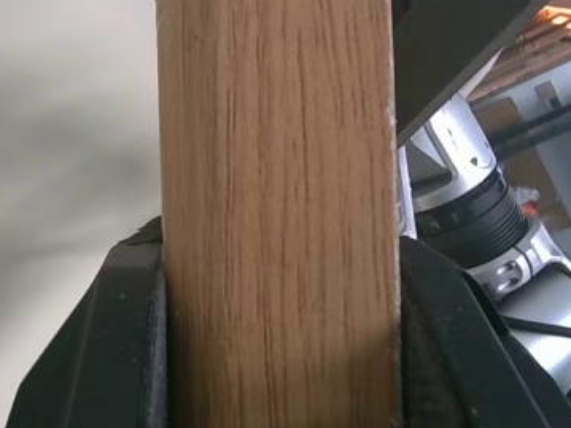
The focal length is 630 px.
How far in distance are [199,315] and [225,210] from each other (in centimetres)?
1.3

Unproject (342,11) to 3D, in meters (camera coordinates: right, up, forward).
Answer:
(0.007, 0.025, 0.077)

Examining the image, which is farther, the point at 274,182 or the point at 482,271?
the point at 482,271

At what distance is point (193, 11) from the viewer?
0.077 meters

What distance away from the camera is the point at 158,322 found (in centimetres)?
7.1

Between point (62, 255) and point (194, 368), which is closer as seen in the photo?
point (194, 368)

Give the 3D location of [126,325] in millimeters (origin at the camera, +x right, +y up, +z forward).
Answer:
(-18, -12, 68)

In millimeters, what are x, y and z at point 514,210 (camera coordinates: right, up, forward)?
(115, 2, 332)

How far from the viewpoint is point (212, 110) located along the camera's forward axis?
0.074 meters

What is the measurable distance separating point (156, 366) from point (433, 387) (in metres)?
0.029

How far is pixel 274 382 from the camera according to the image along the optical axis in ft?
0.234

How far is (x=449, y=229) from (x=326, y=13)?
0.857ft

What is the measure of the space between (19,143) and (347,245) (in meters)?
0.257

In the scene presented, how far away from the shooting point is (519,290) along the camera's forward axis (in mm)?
335

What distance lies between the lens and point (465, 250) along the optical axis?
0.329 m

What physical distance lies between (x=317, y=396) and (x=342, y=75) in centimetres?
3.8

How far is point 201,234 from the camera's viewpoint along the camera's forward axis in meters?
0.073

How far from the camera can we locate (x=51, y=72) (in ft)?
1.095

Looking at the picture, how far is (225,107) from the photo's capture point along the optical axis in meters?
0.074

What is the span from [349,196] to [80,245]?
253 millimetres

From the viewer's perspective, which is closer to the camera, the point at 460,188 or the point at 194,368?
the point at 194,368
